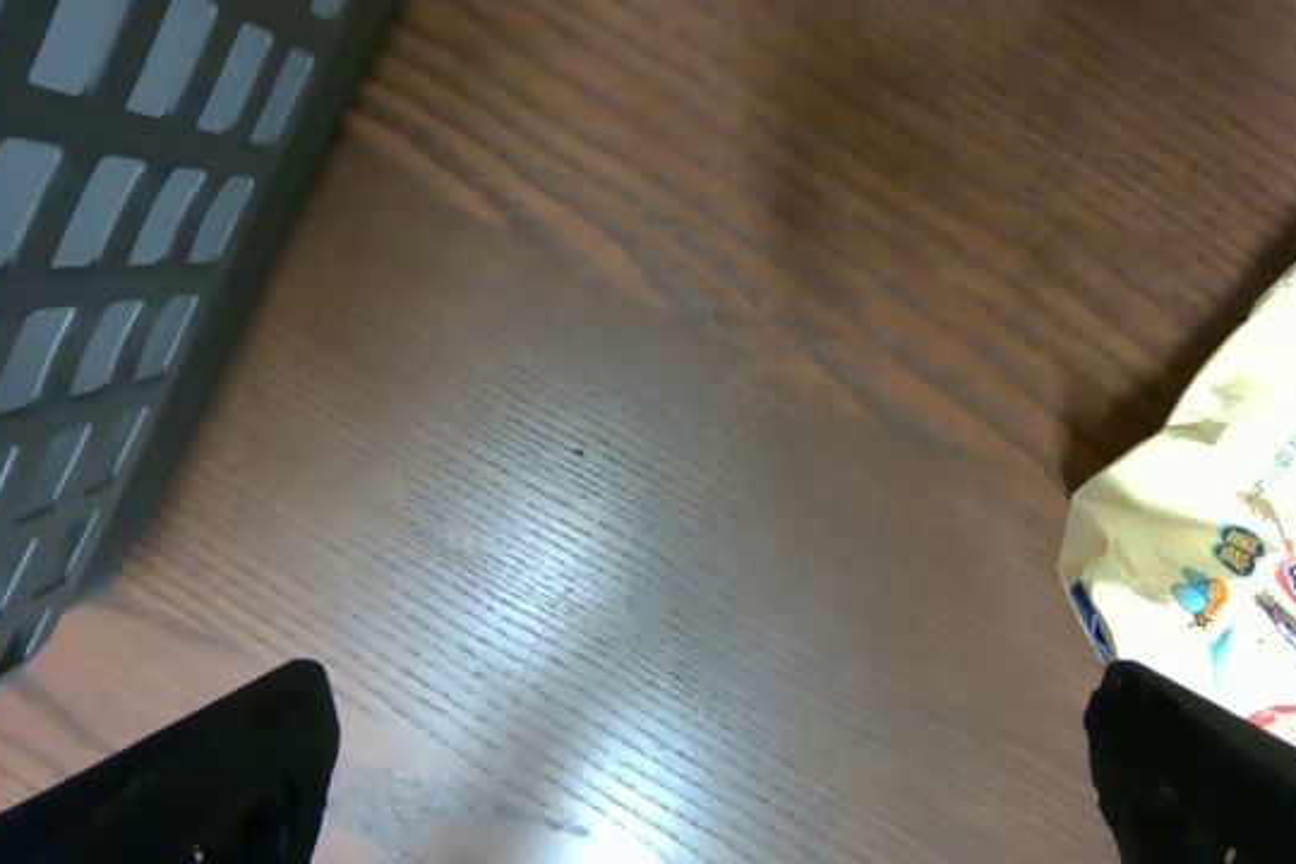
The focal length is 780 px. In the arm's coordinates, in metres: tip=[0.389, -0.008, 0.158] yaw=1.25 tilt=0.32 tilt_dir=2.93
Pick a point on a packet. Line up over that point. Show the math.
Packet: pixel (1261, 565)
Going straight down, the gripper lands at: (719, 467)
Error right in the picture ≈ 0.157 m
Error up in the picture ≈ -0.020 m
Picture right, in the arm's axes = (cos(yaw), sin(yaw)) = (cos(1.25), sin(1.25)) = (0.315, 0.949)
Picture up, in the arm's axes = (-sin(yaw), cos(yaw)) = (-0.949, 0.315)
Move = error right × picture right + error up × picture up = 0.157 × (0.315, 0.949) + (-0.020) × (-0.949, 0.315) = (0.068, 0.143) m
New position = tip + move = (0.389, -0.008) + (0.068, 0.143) = (0.457, 0.135) m
Distance to move = √(0.068² + 0.143²) = 0.158 m
Lined up already (within 0.02 m)? 0.158 ≥ 0.02, so no
